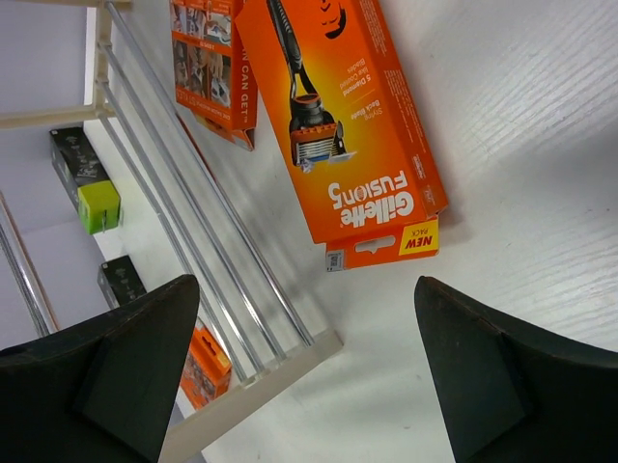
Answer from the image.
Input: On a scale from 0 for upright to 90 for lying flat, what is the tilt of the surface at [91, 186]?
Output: 5°
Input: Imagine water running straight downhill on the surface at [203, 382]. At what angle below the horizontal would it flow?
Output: 2°
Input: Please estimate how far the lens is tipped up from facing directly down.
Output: 51°
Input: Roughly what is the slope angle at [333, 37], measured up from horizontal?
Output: 1°
